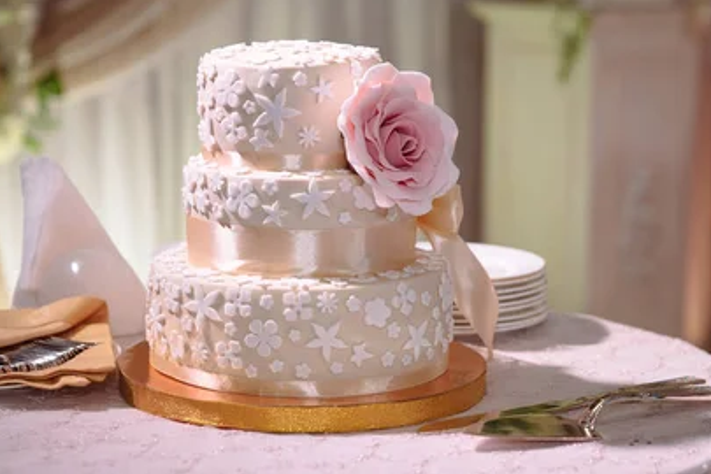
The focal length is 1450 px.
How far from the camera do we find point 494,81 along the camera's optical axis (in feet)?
15.7

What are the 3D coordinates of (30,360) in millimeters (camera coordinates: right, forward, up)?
(-476, 2104, -181)

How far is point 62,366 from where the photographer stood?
2082mm

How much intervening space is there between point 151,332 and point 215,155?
277mm

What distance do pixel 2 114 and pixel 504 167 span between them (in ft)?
5.75

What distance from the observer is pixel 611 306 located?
4851mm

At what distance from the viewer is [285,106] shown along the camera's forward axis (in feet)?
6.39

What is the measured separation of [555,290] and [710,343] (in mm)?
810

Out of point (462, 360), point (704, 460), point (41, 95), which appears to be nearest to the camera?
point (704, 460)

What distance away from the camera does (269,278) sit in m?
1.96

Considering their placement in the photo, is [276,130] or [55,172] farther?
[55,172]

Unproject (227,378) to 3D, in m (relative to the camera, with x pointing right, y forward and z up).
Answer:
(-0.18, 1.98, -0.19)

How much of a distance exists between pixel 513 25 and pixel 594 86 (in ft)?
1.08

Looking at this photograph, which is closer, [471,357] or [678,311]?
[471,357]

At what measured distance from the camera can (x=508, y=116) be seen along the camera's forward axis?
4792mm

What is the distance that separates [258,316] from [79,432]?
0.28 metres

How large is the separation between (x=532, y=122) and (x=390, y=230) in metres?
2.81

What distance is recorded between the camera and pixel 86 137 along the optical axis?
4151 mm

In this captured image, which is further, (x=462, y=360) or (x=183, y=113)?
(x=183, y=113)

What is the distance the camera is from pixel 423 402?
1953 mm

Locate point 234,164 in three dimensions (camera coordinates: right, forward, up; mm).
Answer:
(-168, 2004, 101)

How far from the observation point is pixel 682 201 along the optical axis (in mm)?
4825

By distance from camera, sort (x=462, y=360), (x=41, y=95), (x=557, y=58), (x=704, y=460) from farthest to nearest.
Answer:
(x=557, y=58) → (x=41, y=95) → (x=462, y=360) → (x=704, y=460)
